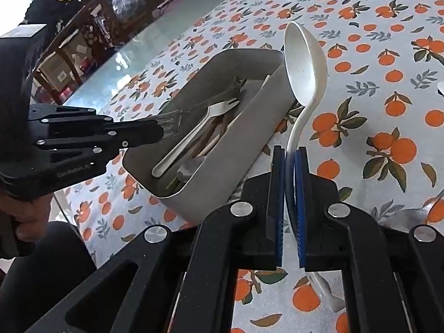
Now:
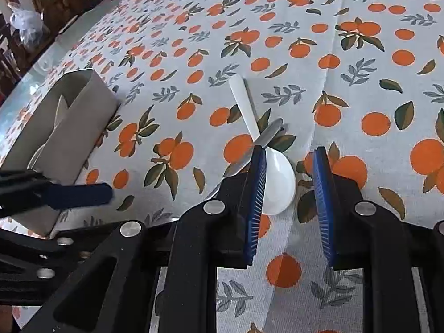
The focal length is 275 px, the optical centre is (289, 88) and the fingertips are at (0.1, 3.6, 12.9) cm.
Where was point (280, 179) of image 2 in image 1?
out of view
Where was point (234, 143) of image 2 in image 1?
out of view
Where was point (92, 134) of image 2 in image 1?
[273, 119]
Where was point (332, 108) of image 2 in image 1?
out of view
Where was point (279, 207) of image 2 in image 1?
out of view
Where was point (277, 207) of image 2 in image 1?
out of view
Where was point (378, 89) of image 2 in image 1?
out of view
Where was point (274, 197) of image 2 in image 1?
out of view
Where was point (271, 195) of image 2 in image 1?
out of view
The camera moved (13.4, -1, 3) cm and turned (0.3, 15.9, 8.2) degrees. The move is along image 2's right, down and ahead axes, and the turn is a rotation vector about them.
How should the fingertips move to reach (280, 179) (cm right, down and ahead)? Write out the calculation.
Match in image 1: out of view, so can't triangulate
Depth ≈ 16.6 cm
Right of the camera ≈ -0.6 cm
Down from the camera ≈ 5.7 cm
From the fingertips = (right, down, depth) − fingertips = (-0.6, 5.7, 16.6) − (0.1, 3.6, 12.9) = (-0.7, 2.1, 3.7) cm
Between the fingers? no
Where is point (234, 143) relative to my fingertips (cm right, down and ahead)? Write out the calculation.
Match in image 1: out of view, so can't triangulate
Depth ≈ 21.2 cm
Right of the camera ≈ -4.4 cm
Down from the camera ≈ 4.4 cm
From the fingertips = (right, down, depth) − fingertips = (-4.4, 4.4, 21.2) − (0.1, 3.6, 12.9) = (-4.5, 0.8, 8.3) cm
Between the fingers? no
